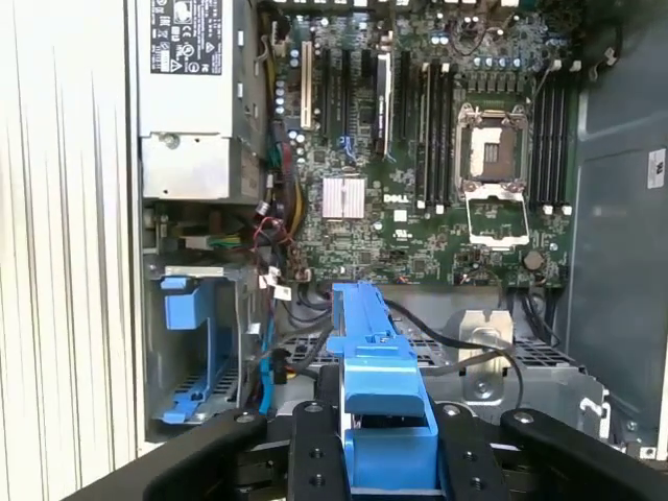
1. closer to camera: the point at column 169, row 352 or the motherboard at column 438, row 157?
point at column 169, row 352
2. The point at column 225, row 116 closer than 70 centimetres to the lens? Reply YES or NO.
YES
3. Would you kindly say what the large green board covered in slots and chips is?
A computer motherboard
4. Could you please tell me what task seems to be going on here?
Disassembling or assembling a computer
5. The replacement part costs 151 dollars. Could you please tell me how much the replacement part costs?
The replacement part costs 151 dollars.
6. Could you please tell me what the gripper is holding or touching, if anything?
The gripper appears to be holding a blue plastic part.
